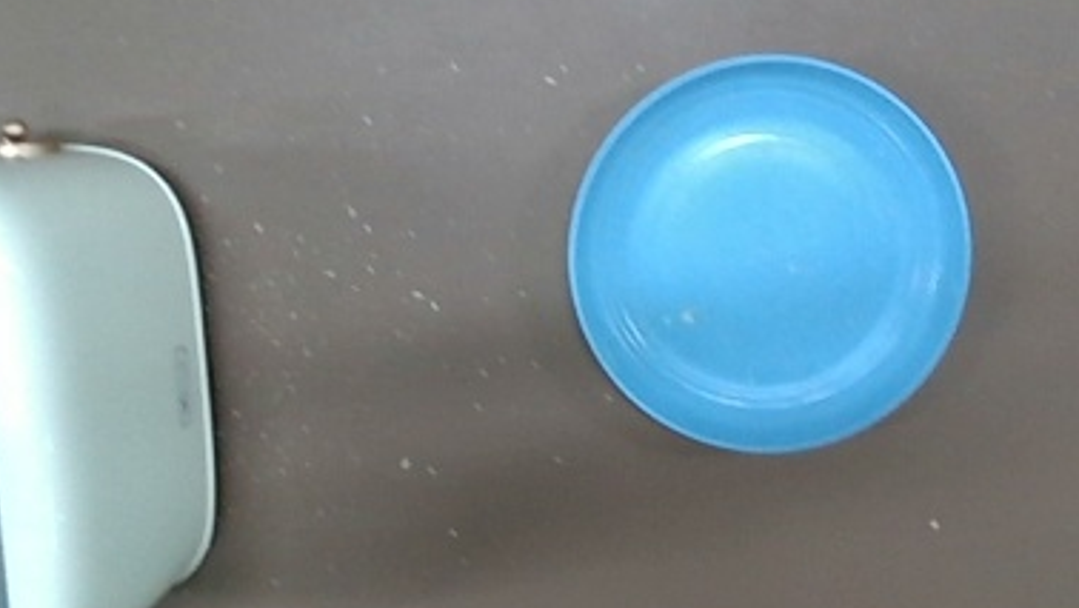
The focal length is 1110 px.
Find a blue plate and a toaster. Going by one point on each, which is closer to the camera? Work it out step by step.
Blue plate: pixel (769, 235), depth ~ 56.3 cm
Toaster: pixel (1, 286), depth ~ 40.7 cm
Comparison: 40.7 < 56.3
Answer: toaster
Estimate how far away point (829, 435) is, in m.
0.563
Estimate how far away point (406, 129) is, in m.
0.561
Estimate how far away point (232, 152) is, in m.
0.560
